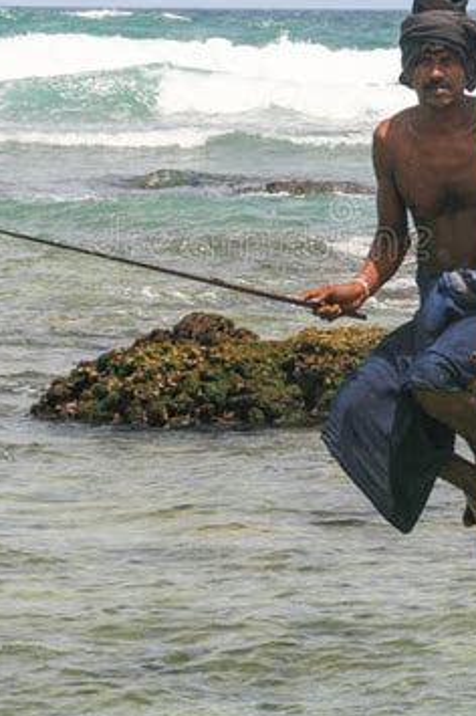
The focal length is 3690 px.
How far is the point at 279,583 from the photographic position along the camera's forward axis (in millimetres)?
16333

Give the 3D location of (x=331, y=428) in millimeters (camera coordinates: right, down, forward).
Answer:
(293, 220, 11523)

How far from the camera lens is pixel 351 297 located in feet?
37.9

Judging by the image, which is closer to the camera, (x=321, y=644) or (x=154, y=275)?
(x=321, y=644)

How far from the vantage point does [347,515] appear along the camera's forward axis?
727 inches

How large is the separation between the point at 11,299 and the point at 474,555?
14.9 metres

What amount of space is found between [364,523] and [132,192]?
101ft

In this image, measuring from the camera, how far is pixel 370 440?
1139 cm

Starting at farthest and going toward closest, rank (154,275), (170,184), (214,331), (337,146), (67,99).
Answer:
(67,99) → (337,146) → (170,184) → (154,275) → (214,331)

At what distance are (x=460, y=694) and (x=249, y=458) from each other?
6.82m

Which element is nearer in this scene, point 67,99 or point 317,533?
point 317,533

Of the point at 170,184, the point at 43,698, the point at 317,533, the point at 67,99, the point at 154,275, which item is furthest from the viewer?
the point at 67,99

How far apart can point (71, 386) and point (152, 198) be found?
24.2 meters

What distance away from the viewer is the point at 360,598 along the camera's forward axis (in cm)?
1591

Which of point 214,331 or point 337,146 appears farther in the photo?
point 337,146

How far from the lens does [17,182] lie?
5115 centimetres

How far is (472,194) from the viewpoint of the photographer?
11.2 m

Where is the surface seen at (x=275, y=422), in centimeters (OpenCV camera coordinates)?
(22, 38, 2199)

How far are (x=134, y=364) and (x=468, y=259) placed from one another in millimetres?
11321

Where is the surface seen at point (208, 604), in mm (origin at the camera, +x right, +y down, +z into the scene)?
(-124, 1047, 15753)

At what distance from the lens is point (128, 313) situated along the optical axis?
30.8m

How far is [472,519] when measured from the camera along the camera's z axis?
1180 centimetres

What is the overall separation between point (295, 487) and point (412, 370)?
841 cm
